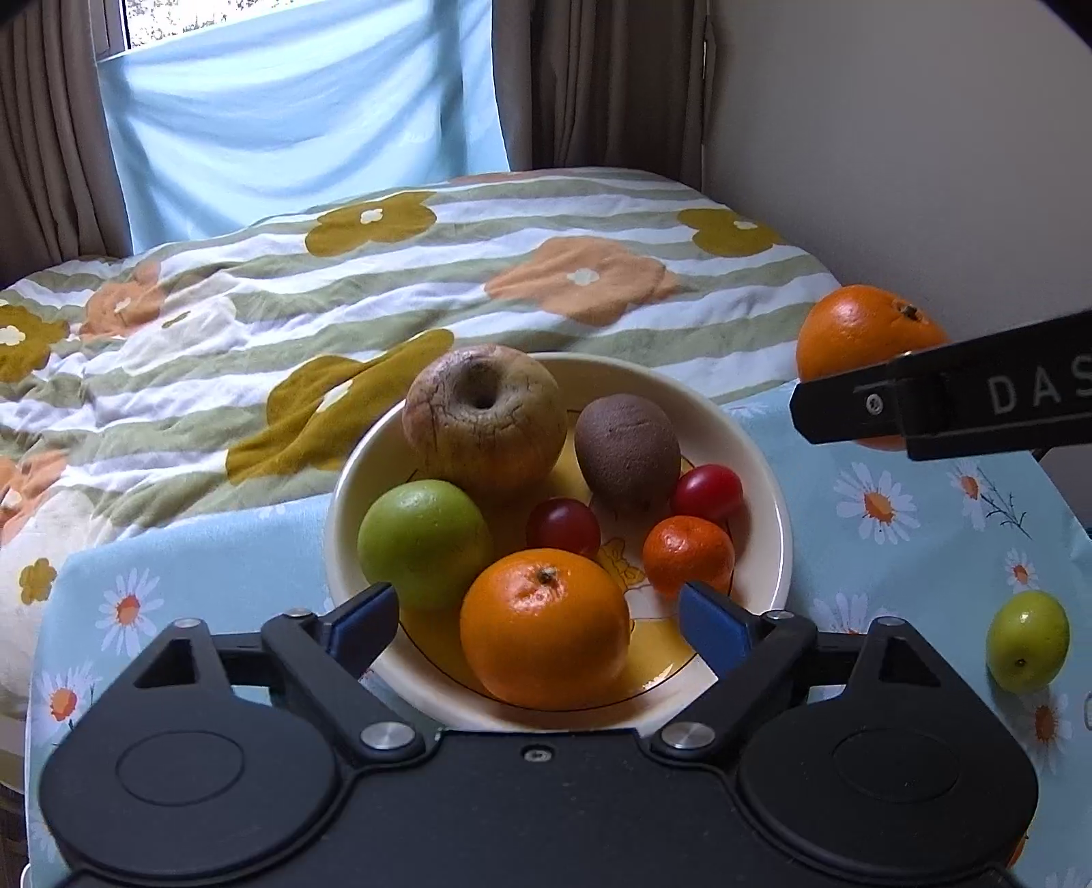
1. Looking from the camera, should the label 'the kiwi is on the left of the green apple at (422,537)' be rejected?
Yes
2. In a horizontally flipped copy of this image, which side of the green apple at (422,537) would the kiwi be on, left or right?
Left
